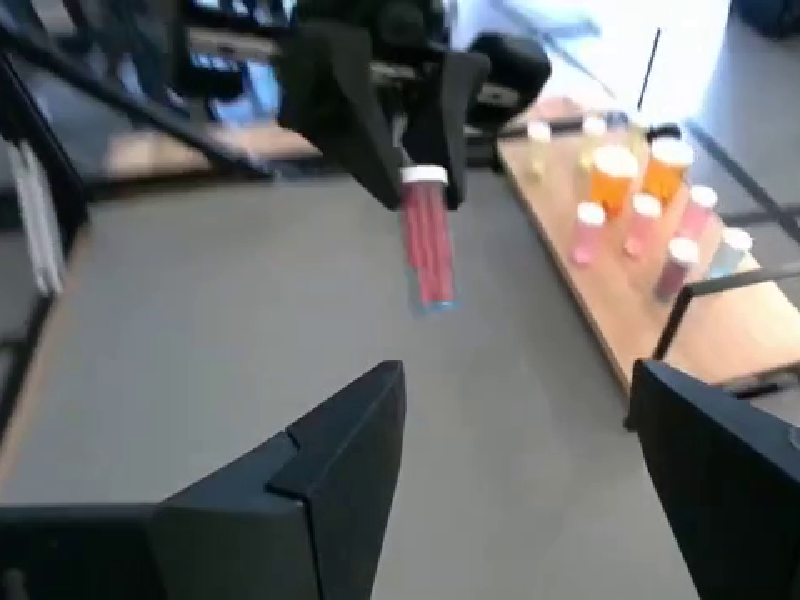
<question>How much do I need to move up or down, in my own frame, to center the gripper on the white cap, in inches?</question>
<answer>0.9 inches up.</answer>
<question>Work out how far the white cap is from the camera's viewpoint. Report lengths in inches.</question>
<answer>9.1 inches.</answer>
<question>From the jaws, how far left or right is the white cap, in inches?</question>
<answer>1.3 inches left.</answer>
